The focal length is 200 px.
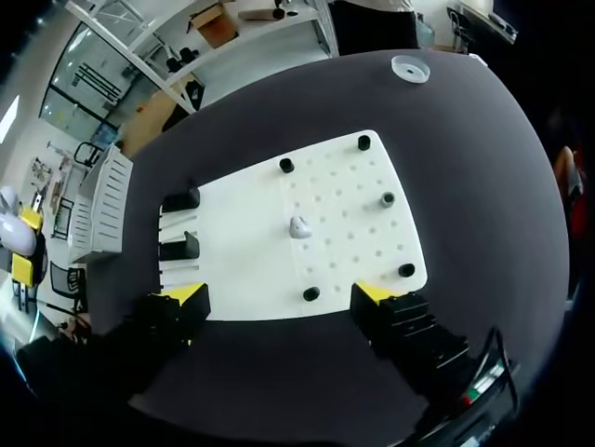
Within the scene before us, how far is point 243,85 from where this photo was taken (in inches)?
48.51

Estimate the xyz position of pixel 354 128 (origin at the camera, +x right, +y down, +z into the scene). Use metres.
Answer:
(0.077, -0.099, 0.195)

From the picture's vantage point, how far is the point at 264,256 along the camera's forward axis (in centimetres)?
18.3

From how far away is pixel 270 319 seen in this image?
16.6cm

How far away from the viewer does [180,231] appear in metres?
0.226

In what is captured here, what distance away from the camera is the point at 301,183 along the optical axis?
19.1cm

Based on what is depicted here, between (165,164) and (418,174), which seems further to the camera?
(165,164)

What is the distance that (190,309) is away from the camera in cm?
8.0

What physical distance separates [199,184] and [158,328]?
21.9cm

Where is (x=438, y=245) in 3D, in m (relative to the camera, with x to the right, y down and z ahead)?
(0.138, 0.025, 0.138)

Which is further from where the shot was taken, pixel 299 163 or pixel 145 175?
pixel 145 175

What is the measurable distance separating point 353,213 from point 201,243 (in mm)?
167

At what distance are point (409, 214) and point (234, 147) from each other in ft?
0.716

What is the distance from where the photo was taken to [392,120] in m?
0.183

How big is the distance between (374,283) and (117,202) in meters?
0.458

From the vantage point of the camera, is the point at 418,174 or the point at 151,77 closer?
the point at 418,174

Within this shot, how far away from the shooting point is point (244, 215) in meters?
0.201

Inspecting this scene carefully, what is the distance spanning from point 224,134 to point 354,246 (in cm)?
22.8

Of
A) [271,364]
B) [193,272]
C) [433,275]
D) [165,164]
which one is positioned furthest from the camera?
[165,164]

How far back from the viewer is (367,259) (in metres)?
0.153

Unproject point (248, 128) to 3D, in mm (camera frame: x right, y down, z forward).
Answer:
(-50, -119, 243)

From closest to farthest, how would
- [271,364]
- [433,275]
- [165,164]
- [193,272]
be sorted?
[433,275], [271,364], [193,272], [165,164]

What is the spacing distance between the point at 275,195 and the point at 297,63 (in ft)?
4.739
